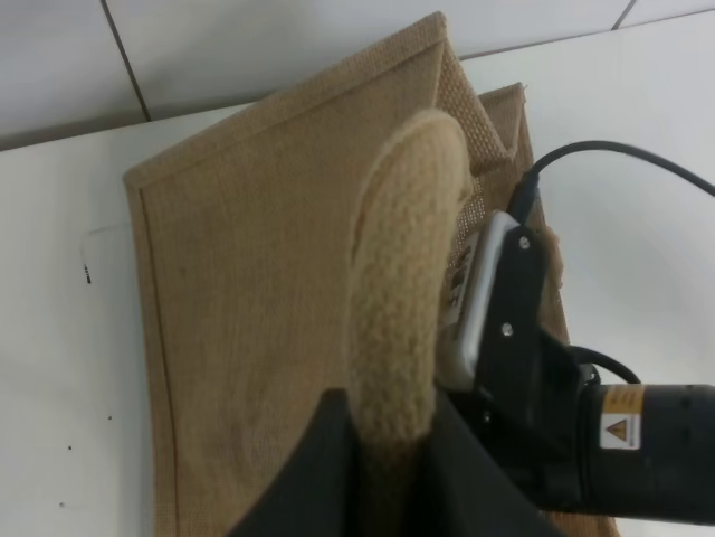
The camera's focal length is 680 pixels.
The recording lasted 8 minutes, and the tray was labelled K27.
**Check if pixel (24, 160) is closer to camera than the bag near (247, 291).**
No.

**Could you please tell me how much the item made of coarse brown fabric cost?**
I'm sorry, but I can't tell its price from the photo.

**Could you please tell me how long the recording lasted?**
The recording lasted 8 minutes.

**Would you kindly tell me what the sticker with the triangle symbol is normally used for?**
It is normally used to warn people of a possible hazard.

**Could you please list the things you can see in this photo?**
I can see a brown woven bag, a blurry tan fuzzy object, black mechanical parts with a cable, and a white surface.

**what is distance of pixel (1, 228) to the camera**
444 mm.

